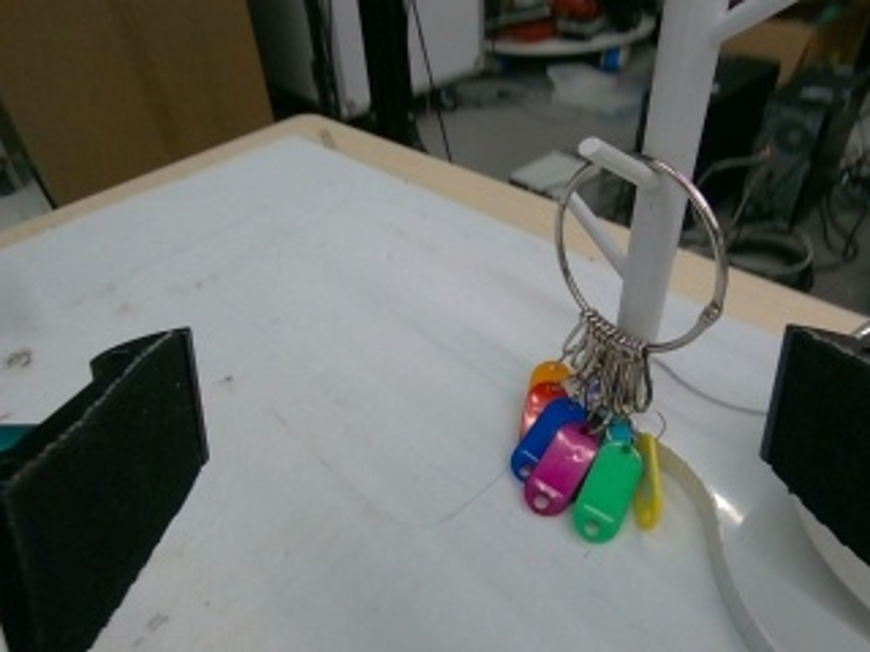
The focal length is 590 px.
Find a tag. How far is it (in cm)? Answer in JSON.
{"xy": [615, 468], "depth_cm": 26.5}
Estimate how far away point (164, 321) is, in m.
0.414
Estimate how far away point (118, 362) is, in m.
0.072
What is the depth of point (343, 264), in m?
0.450
